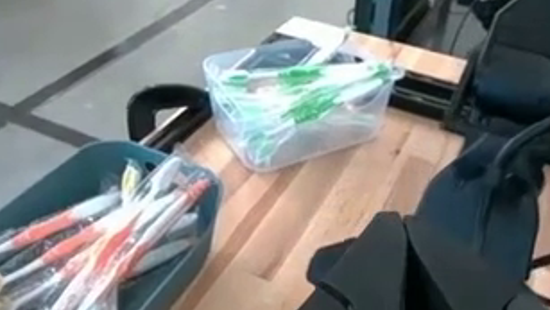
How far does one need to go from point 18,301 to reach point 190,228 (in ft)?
0.482

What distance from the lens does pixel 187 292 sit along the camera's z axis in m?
0.536

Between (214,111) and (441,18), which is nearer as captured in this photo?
(214,111)

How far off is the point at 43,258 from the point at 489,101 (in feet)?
1.198

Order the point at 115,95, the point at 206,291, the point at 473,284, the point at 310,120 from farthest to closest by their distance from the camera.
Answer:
1. the point at 115,95
2. the point at 310,120
3. the point at 206,291
4. the point at 473,284

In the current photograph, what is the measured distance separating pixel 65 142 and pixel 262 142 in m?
1.742

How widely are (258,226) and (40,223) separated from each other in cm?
20.4

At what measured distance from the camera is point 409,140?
2.397ft

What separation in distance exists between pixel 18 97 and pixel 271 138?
2108 millimetres

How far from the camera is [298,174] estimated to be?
67.3 cm

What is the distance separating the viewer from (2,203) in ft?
6.494

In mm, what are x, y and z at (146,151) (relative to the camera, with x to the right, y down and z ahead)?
(-118, -3, 559)

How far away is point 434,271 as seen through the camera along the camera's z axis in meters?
0.078

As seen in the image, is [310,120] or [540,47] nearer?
[540,47]

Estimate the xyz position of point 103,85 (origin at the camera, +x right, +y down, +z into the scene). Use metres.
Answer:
(-0.726, -0.300, 2.596)

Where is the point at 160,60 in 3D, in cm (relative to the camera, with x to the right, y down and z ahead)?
(-52.3, -44.3, 278.6)

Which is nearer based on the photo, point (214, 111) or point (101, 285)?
point (101, 285)

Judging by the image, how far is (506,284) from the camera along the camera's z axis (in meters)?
0.073

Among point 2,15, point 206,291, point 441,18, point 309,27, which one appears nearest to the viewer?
point 206,291

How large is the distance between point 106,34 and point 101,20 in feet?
0.569

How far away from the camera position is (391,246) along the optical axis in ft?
0.288

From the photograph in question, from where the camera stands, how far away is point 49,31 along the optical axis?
2999mm

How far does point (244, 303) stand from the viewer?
20.72 inches
